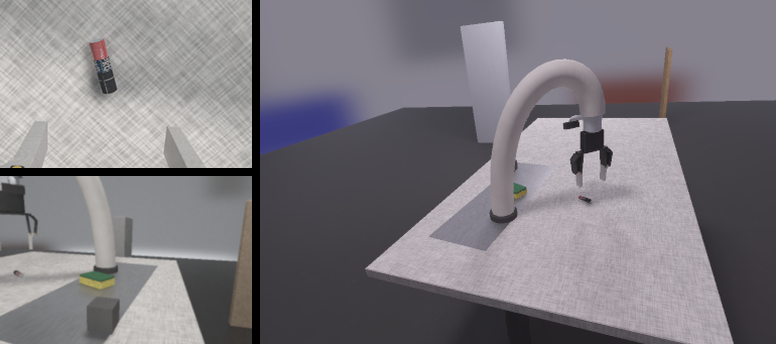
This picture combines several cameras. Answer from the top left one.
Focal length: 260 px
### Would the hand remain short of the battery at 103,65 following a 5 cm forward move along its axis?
Yep.

